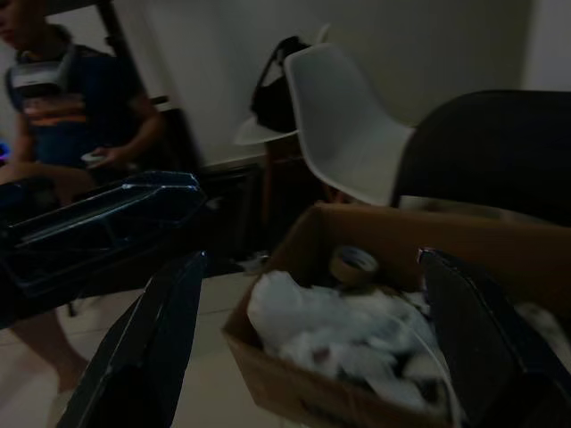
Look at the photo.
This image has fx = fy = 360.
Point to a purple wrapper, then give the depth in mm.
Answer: No purple wrapper in view, so I can't say.
Locate the tape roll with one point.
Answer: <354, 264>
camera to the spot at pixel <49, 49> distance pls
(Unit: mm) A rough figure will do. Reply in plain English.
Answer: The spot at pixel <49, 49> has a depth from the camera of 1128mm.
